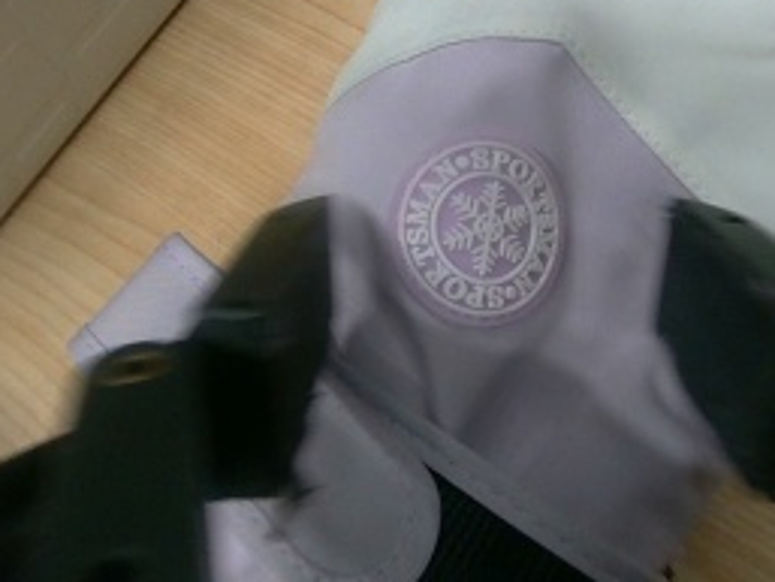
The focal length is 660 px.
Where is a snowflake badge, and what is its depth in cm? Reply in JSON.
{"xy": [480, 239], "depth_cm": 10.1}
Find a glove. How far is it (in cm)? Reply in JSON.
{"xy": [661, 31], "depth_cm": 10.9}
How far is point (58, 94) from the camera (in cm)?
21.5
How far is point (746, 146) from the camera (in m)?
0.100
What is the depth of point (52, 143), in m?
0.222
